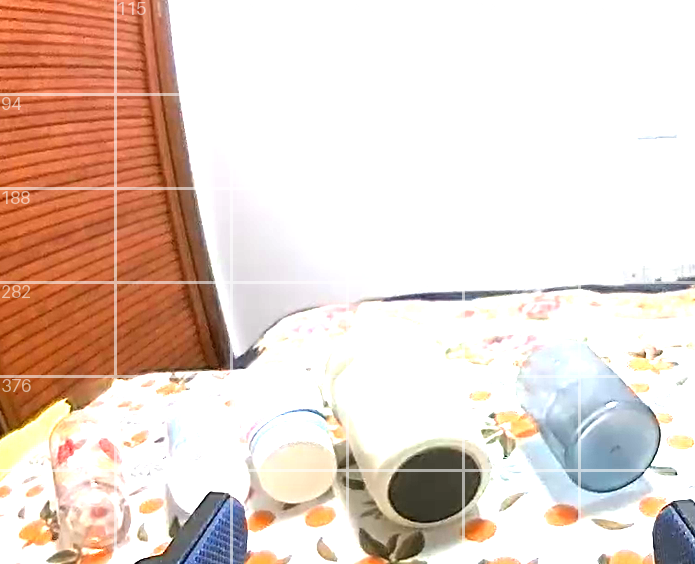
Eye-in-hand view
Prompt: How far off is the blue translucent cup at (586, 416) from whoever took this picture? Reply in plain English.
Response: 11.5 inches or so.

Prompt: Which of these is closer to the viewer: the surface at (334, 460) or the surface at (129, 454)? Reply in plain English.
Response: Closer: the surface at (334, 460)

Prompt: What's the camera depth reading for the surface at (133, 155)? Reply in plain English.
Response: The camera is 50.9 inches from the surface at (133, 155).

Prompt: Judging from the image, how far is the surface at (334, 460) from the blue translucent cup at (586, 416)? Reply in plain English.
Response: Estimated: 6.2 inches.

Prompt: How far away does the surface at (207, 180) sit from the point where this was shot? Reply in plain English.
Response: Roughly 99.7 inches from the viewpoint.

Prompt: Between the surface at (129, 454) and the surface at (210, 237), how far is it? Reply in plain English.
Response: Estimated: 87.6 inches.

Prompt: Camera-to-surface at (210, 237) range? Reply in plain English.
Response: Close to 102.6 inches.

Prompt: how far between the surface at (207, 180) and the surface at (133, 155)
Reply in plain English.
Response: Estimated: 49.4 inches.

